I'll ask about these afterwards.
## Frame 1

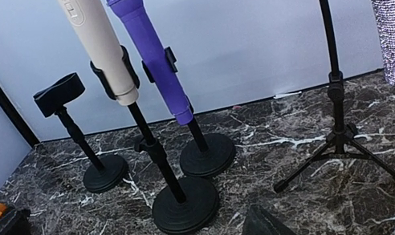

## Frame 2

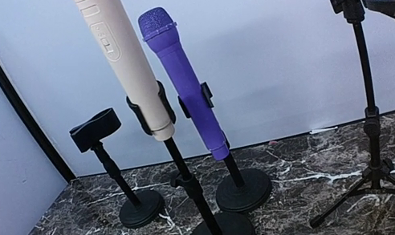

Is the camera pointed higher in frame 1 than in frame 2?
no
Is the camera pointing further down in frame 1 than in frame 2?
yes
